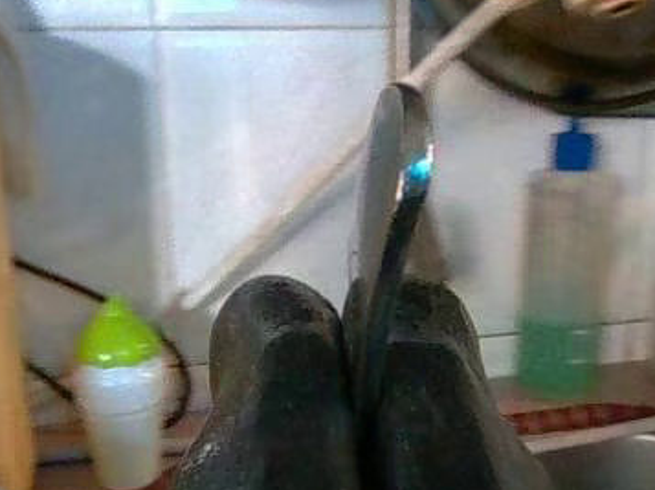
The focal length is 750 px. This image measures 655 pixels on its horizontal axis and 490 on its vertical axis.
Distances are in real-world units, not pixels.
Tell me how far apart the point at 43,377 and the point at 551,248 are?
371mm

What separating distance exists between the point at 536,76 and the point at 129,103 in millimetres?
280

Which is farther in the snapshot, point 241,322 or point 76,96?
point 76,96

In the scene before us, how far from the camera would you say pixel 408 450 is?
6.5cm

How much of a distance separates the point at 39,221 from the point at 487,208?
0.327m

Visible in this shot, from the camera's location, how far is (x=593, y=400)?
0.570 metres

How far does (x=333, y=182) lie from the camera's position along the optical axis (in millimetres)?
540

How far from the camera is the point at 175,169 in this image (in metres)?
0.505

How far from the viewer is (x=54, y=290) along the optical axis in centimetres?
49.1

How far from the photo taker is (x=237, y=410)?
0.222 feet

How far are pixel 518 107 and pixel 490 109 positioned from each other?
0.023 metres

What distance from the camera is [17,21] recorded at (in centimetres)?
46.1

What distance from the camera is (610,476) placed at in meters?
0.527

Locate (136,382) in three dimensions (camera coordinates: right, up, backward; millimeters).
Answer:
(-109, -79, -415)

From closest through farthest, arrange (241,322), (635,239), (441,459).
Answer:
1. (441,459)
2. (241,322)
3. (635,239)

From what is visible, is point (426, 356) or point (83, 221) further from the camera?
point (83, 221)

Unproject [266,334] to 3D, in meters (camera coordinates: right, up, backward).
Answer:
(-0.006, -0.009, -0.077)
